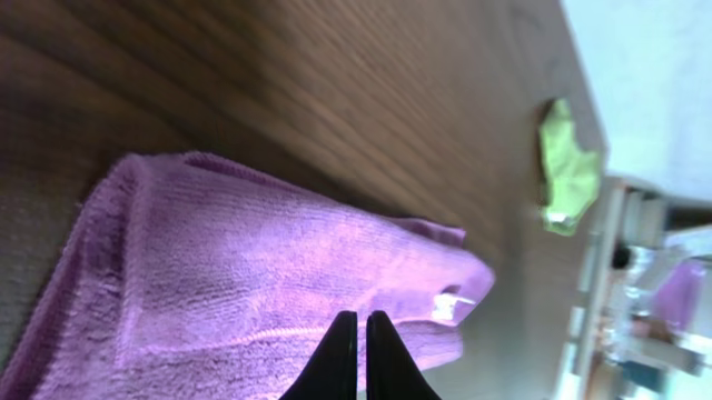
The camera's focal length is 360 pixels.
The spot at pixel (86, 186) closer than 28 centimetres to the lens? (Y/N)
Y

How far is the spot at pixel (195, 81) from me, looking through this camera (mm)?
approx. 146 millimetres

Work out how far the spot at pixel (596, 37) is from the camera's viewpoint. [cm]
approx. 54.5 centimetres

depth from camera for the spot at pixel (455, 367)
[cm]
approx. 38.2 centimetres

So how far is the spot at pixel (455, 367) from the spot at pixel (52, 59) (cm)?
approx. 40.1 centimetres

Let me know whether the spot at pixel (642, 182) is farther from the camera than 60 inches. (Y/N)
N

